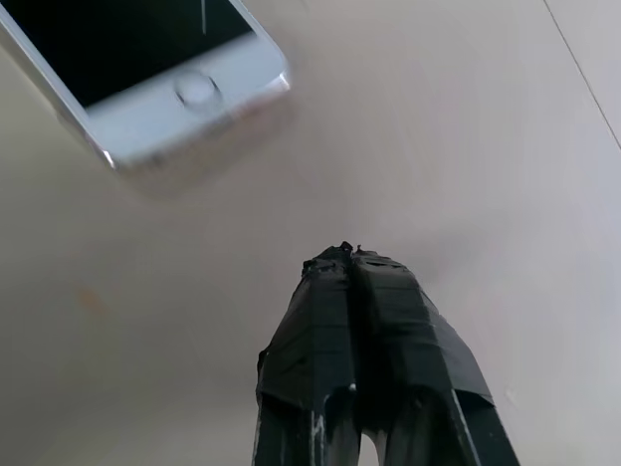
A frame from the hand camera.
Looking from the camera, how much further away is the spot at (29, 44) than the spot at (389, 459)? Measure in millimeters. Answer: 34 millimetres
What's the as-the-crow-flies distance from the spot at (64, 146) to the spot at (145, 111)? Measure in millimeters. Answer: 23 millimetres
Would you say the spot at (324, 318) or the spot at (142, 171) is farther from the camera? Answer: the spot at (142, 171)
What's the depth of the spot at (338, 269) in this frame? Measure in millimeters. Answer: 81 millimetres
